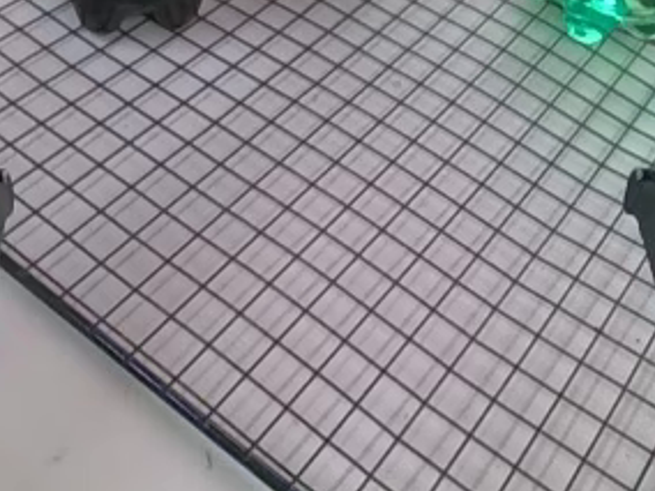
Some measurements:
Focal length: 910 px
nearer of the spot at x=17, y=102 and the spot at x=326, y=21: spot at x=17, y=102
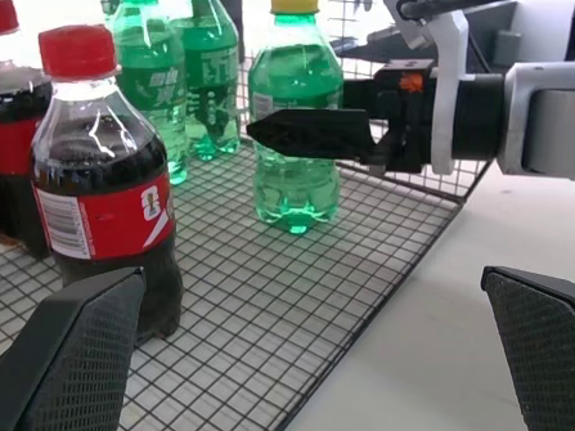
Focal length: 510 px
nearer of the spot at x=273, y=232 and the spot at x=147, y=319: spot at x=147, y=319
